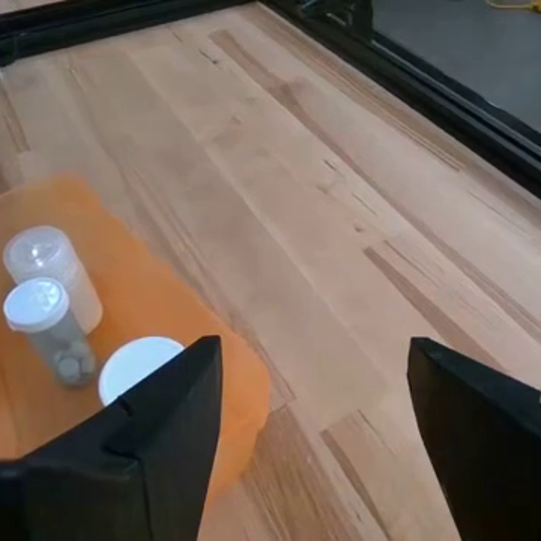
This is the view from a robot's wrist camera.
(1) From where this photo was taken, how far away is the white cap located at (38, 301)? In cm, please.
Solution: 21.6 cm.
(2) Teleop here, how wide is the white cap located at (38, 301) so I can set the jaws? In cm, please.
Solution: I'd estimate 2.6 cm.
